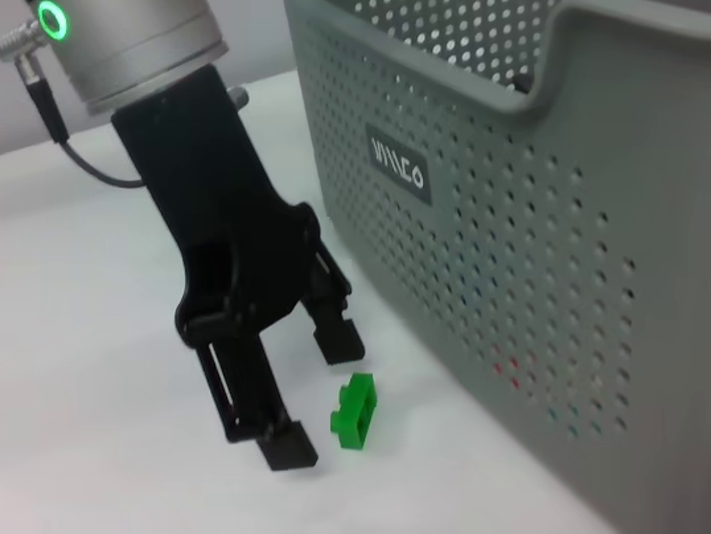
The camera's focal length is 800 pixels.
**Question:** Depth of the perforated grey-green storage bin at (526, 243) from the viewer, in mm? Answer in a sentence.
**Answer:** The distance between the lens and the perforated grey-green storage bin at (526, 243) is 260 mm.

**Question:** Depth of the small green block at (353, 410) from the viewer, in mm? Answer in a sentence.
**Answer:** The distance between the lens and the small green block at (353, 410) is 338 mm.

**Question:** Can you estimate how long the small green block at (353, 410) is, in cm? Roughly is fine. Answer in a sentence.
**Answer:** Along its longest axis, the small green block at (353, 410) measures 3 cm.

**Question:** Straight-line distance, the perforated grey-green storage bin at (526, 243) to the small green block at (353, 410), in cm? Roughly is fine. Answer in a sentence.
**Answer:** The vector from the perforated grey-green storage bin at (526, 243) to the small green block at (353, 410) has a length of 12 cm.

